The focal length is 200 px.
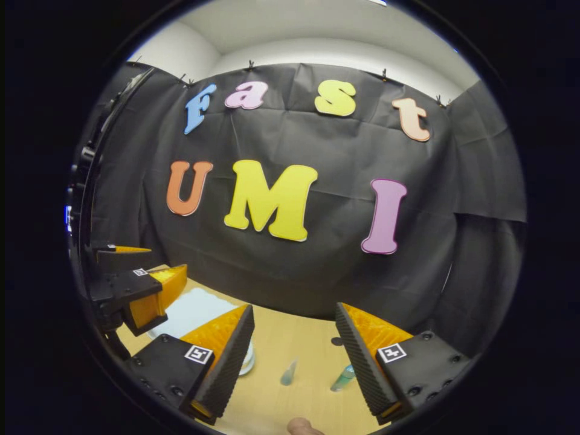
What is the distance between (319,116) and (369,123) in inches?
8.34

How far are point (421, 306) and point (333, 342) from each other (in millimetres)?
463

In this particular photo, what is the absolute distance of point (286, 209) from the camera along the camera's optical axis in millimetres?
763

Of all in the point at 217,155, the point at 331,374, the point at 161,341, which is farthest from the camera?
the point at 217,155

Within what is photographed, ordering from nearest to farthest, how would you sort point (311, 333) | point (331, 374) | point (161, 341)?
point (161, 341), point (331, 374), point (311, 333)

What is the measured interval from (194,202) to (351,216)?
0.720m

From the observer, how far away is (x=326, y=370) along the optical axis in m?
0.430

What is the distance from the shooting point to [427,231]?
673 millimetres

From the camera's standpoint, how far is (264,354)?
48.9 cm

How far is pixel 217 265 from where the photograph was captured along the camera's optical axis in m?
0.844

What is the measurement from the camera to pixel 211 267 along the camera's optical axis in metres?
0.857

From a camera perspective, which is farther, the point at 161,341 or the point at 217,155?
the point at 217,155

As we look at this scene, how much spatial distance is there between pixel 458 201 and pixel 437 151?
10.78 inches

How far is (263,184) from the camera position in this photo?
2.595ft

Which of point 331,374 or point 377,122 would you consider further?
point 377,122

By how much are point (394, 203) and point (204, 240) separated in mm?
842

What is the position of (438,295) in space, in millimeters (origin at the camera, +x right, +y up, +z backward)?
(713, -395, -674)

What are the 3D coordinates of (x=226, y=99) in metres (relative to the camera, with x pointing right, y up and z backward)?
(-0.341, 0.739, -0.860)

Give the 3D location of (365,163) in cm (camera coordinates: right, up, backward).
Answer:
(28.8, 24.3, -70.7)

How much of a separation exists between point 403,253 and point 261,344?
66.5 cm

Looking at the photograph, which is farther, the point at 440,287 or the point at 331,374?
the point at 440,287

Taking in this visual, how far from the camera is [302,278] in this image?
75.1 centimetres

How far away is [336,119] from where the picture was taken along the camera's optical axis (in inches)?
28.90
